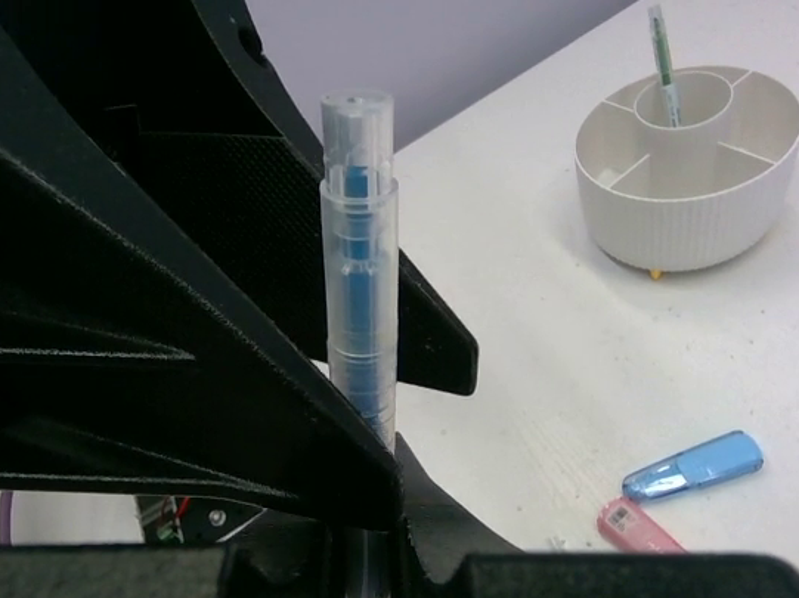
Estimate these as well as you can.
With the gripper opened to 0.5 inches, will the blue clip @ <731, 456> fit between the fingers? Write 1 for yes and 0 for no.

0

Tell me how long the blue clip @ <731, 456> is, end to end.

roughly 3.4 inches

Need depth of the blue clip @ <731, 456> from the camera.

roughly 14.3 inches

